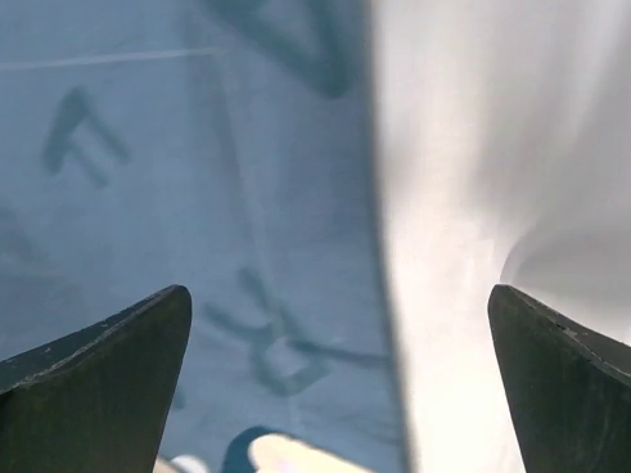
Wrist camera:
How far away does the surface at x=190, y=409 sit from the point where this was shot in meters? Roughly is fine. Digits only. 0.27
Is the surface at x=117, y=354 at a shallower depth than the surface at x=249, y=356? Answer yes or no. yes
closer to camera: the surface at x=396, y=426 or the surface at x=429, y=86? surface at x=429, y=86
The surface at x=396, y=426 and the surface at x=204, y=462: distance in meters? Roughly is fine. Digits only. 0.14
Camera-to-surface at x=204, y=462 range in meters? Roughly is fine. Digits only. 0.29
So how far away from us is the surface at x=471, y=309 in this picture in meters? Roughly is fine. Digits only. 0.16
